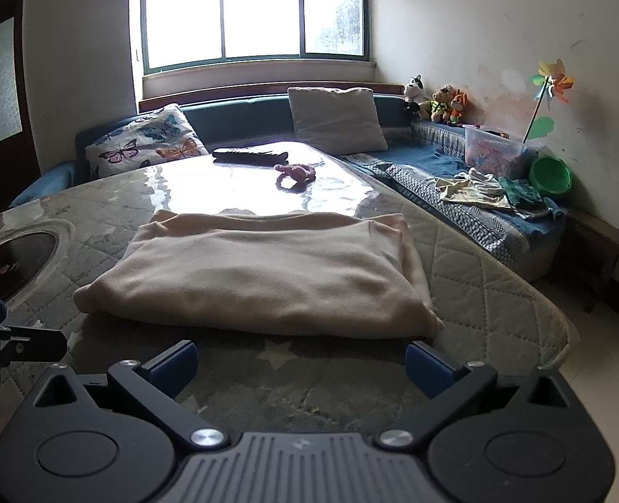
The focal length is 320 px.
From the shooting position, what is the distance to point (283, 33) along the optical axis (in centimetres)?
237.9

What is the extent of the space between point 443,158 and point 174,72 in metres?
2.094

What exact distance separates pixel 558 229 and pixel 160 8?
3116 mm

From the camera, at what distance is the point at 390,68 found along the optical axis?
8.129ft

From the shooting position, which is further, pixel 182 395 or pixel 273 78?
pixel 273 78

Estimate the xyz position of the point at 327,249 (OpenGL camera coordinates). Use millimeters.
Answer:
(15, 1, -263)

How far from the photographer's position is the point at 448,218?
1.259 meters

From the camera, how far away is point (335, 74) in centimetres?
259.3

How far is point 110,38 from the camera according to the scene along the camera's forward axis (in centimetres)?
136.8

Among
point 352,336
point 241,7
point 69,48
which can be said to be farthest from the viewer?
point 241,7

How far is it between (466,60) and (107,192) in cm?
219.6

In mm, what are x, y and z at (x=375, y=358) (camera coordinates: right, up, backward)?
(42, -68, -195)

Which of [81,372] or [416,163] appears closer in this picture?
[81,372]

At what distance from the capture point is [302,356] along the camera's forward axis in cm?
19.7

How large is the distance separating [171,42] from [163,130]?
4.228 ft

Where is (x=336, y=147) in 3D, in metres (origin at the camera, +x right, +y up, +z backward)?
(0.168, 0.648, -1.927)

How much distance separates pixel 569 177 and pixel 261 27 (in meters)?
2.570

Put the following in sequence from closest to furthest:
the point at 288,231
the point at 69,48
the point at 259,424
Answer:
the point at 259,424
the point at 288,231
the point at 69,48

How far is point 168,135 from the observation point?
152.2cm

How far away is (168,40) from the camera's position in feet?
6.785

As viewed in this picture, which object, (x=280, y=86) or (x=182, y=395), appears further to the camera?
(x=280, y=86)

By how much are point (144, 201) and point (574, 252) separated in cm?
171.3

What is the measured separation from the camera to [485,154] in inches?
59.24
